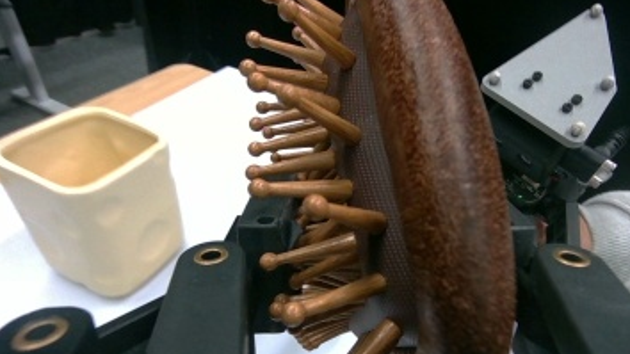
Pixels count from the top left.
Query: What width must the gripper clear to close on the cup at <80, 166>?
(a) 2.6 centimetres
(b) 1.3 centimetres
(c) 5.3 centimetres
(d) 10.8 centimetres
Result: d
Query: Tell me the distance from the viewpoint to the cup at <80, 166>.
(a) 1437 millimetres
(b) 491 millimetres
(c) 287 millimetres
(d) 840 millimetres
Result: c
